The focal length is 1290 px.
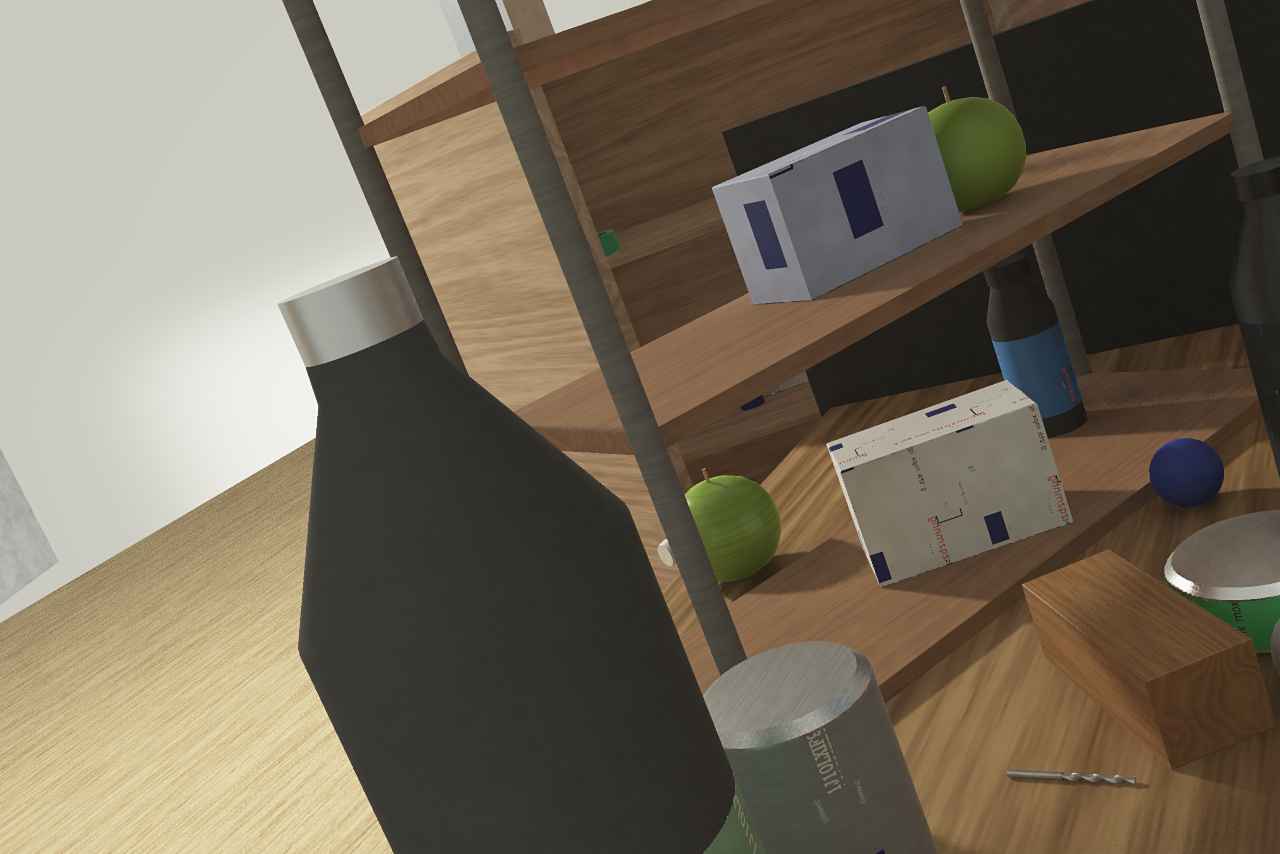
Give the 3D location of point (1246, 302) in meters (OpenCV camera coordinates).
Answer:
(0.310, -0.064, 0.657)

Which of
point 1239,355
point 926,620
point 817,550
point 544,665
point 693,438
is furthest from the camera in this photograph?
point 693,438

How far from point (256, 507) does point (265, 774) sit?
109.06 inches

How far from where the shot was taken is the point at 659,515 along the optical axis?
1.919ft

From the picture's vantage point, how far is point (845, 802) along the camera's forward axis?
1.399 feet

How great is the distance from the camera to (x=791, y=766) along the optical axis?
1.384ft

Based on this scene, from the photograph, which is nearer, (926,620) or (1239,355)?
(926,620)

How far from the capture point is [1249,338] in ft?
2.188

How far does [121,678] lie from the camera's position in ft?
11.563

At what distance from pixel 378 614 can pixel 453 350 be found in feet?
1.449

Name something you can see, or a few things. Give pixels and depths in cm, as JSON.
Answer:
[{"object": "bottle", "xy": [1032, 345], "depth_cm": 87.8}, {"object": "block", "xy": [1150, 657], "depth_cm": 53.0}]

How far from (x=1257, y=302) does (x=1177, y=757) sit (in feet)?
0.830

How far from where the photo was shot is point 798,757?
42.1 cm

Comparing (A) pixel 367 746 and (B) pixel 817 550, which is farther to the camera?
(B) pixel 817 550

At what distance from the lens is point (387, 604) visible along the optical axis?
0.283 meters

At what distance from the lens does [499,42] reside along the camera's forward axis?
0.531m

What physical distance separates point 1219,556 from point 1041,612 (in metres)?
0.085

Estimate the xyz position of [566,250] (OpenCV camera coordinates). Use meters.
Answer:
(-0.032, -0.076, 0.552)
